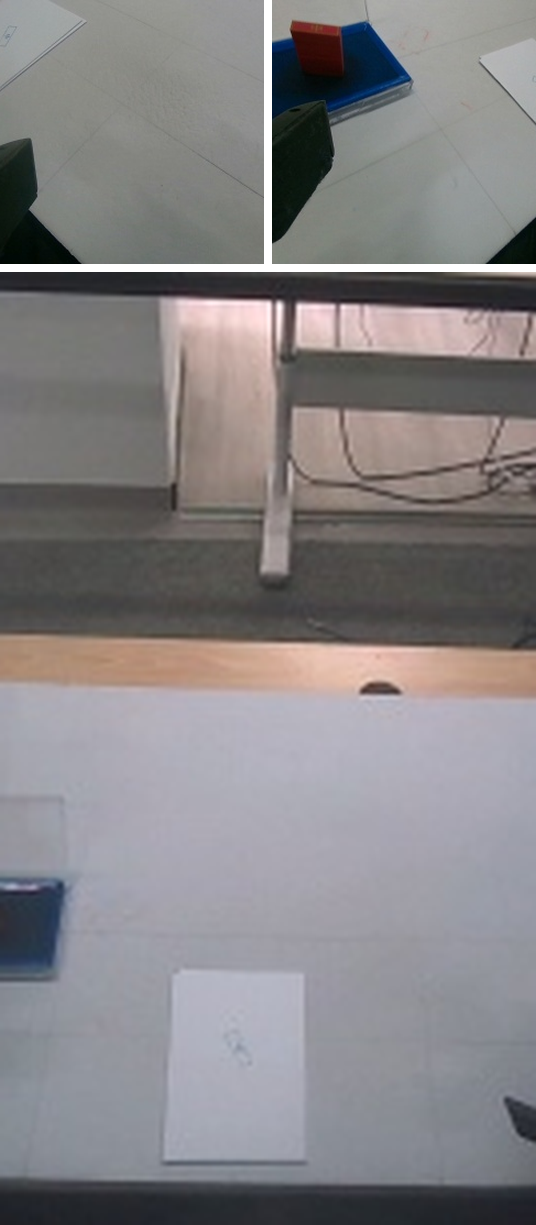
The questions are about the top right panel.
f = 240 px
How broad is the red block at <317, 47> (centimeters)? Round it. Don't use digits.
Three centimetres
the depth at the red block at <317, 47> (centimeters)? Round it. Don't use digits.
Eighteen centimetres
